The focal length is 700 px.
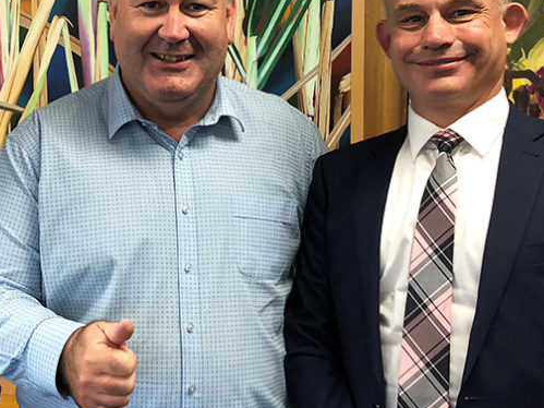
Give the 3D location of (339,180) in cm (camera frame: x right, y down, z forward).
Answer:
(14, -5, 157)

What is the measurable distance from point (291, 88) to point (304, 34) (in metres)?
0.18

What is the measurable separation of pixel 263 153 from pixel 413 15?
1.44 ft

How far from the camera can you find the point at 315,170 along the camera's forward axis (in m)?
1.64

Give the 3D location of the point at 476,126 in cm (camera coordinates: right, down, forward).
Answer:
(41, -16, 146)

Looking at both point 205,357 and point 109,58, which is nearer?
point 205,357

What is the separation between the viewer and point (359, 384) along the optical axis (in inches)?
58.5

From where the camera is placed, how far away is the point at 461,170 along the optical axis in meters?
1.46

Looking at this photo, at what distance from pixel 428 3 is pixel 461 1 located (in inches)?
2.4

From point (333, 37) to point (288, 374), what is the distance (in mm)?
1156

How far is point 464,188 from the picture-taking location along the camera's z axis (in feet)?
4.76

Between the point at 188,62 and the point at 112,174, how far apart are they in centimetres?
29

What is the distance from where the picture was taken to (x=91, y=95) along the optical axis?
1575 mm

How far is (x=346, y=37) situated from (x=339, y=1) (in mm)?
117

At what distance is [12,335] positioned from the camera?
133 centimetres

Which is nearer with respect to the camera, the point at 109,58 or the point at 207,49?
the point at 207,49

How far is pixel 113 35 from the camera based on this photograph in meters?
1.48

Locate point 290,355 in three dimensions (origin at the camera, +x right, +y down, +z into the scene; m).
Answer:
(0.04, 0.33, 1.58)

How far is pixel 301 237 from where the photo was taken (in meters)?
1.66

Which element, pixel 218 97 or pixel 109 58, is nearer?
pixel 218 97

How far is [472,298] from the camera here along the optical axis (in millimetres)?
1407
